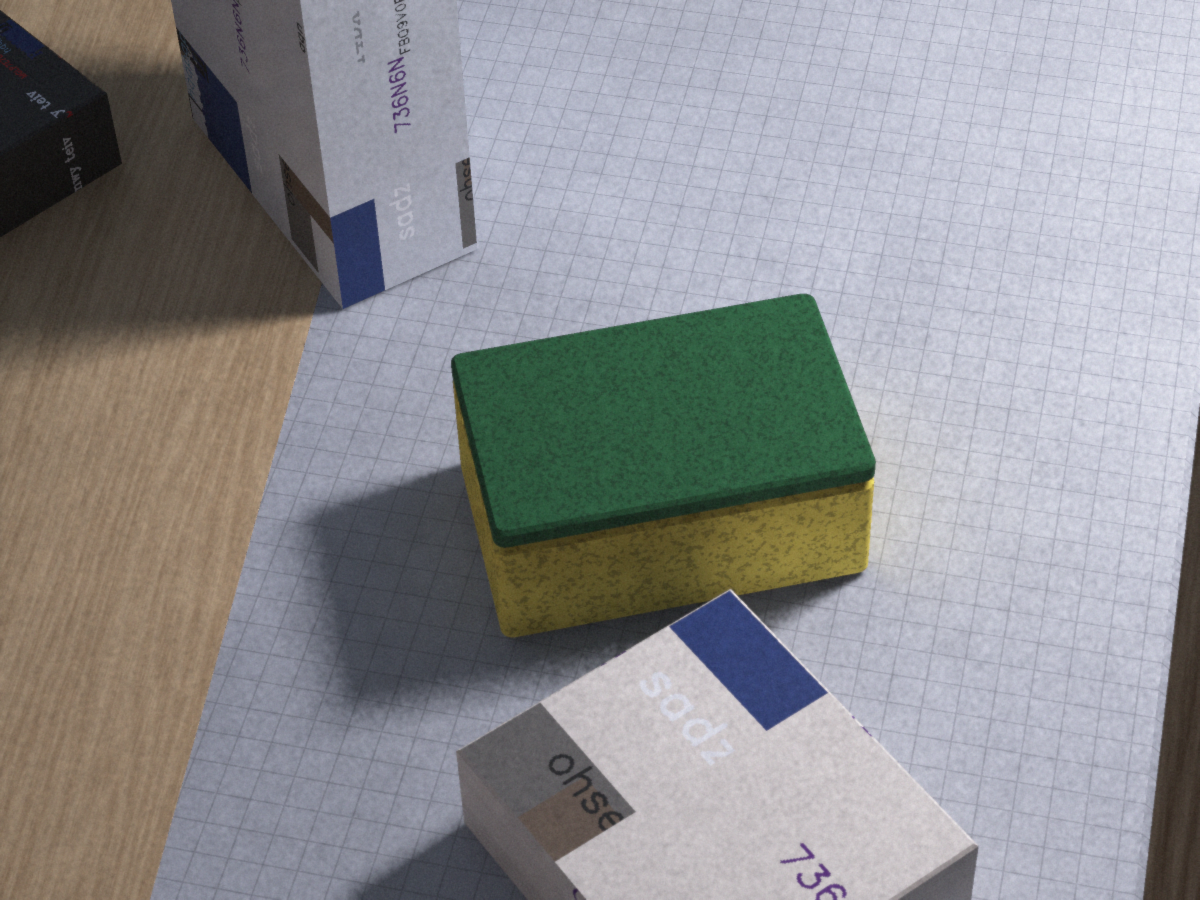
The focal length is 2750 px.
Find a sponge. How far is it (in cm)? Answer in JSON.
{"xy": [662, 463], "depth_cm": 63.8}
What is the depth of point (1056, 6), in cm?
80.5
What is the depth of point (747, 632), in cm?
61.9
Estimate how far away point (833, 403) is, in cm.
64.9
